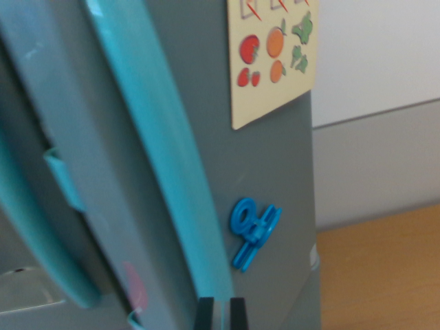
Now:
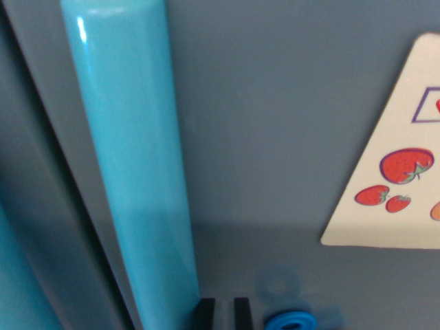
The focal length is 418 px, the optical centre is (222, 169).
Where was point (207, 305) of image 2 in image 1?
on the gripper
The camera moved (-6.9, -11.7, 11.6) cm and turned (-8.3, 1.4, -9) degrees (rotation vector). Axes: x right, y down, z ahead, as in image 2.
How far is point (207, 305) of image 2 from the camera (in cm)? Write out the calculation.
In image 1: it moves with the camera, so can't triangulate
Depth by eye ≈ 13.9 cm
